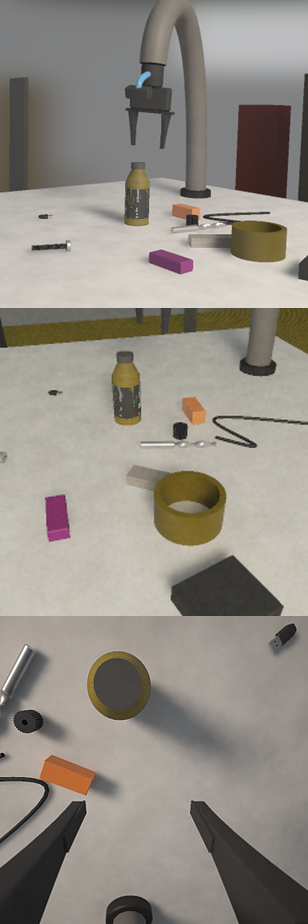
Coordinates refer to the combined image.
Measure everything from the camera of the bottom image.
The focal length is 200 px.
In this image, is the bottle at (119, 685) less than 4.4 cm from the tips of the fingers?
no
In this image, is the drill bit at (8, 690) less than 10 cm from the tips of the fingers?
no
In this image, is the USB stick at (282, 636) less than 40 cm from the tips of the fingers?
yes
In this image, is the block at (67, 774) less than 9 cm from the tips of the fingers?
no
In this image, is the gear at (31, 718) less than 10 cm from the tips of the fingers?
no
